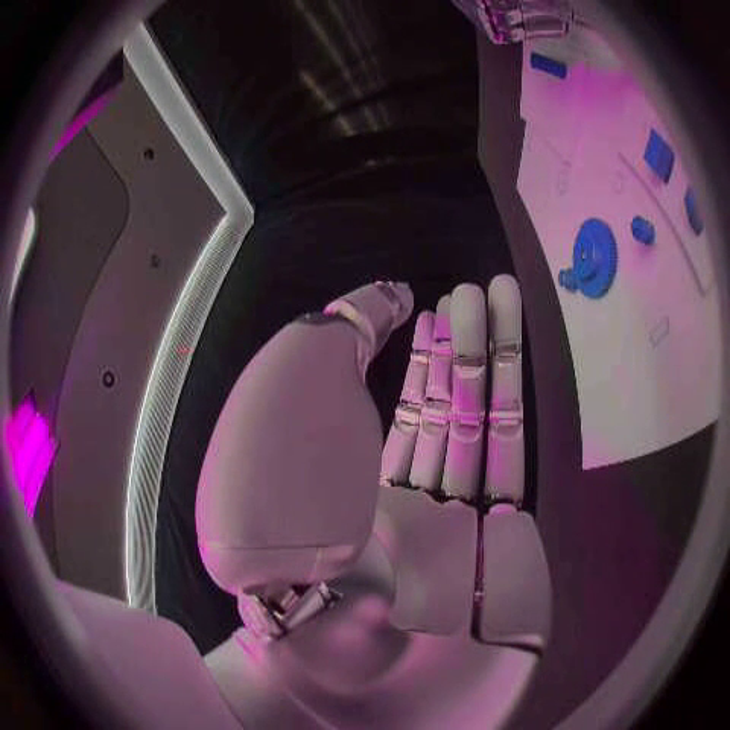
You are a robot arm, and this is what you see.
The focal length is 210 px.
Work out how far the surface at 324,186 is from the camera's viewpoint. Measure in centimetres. 114.5
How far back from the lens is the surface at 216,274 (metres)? 1.151
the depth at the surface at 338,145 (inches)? 39.0
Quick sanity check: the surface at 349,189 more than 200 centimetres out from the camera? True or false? false
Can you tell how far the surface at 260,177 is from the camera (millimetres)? 1247
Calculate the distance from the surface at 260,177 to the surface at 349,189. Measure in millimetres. 858
